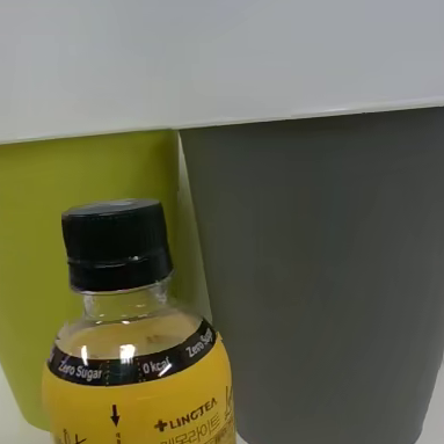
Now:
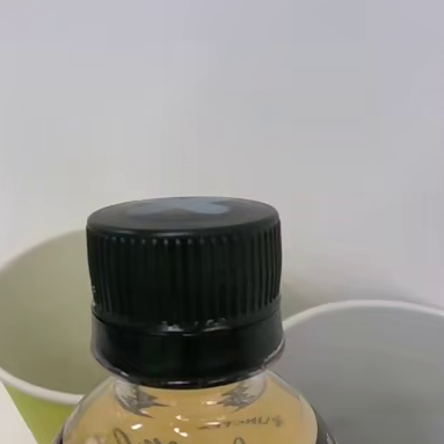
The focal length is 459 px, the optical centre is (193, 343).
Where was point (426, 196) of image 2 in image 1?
[281, 21]
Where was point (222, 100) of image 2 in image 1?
[113, 4]
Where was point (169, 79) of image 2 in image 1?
[68, 2]
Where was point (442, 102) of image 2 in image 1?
out of view
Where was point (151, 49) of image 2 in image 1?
out of view
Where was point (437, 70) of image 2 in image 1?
out of view
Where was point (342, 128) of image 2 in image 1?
out of view
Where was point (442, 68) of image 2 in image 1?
out of view
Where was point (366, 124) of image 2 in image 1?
out of view
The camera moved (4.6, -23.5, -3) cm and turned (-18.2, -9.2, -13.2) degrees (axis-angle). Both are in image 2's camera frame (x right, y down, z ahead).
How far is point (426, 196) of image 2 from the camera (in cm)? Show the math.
In image 1: (281, 21)
Lens distortion: too large to triangulate
Estimated depth ≈ 27.4 cm
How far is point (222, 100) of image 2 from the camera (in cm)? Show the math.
In image 1: (113, 4)
Lens distortion: too large to triangulate
Estimated depth ≈ 30.5 cm
